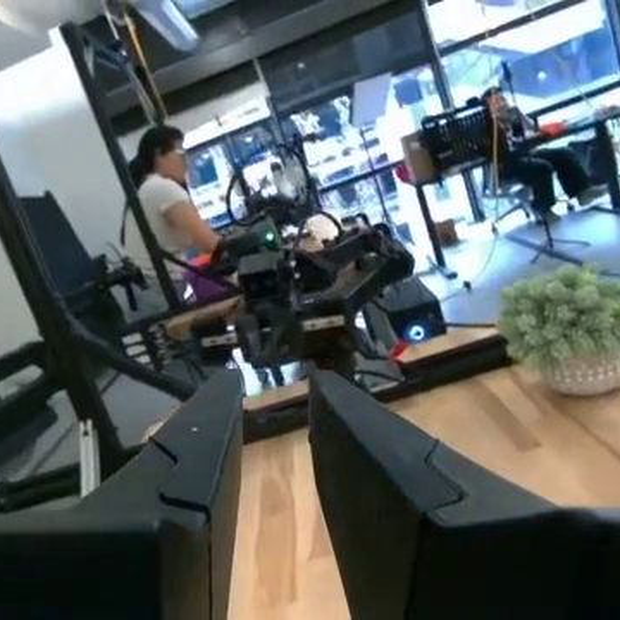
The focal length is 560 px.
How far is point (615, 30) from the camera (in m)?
4.449
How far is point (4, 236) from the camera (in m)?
0.765
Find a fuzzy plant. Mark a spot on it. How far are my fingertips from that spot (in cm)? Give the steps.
Where the fingertips would meet: at (289, 402), depth ≈ 10.9 cm
Fuzzy plant: at (572, 316), depth ≈ 57.8 cm
Ahead = object depth − fingertip depth = 57.8 − 10.9 = 46.9 cm
Right of the fingertips ≈ 34.0 cm
Down from the fingertips ≈ -0.9 cm
Distance = √(ahead² + right² + down²) = √(46.9² + 34.0² + (-0.9)²) = 57.9 cm
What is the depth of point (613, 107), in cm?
457.2
